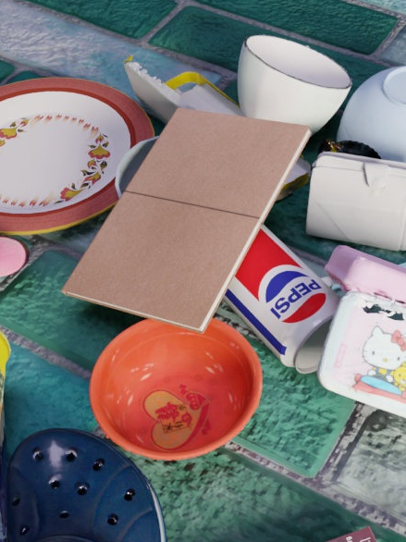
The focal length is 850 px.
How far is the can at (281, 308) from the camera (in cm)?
70.3
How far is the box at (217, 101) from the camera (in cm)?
84.2
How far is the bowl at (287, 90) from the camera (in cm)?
85.5
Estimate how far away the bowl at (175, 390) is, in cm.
65.4
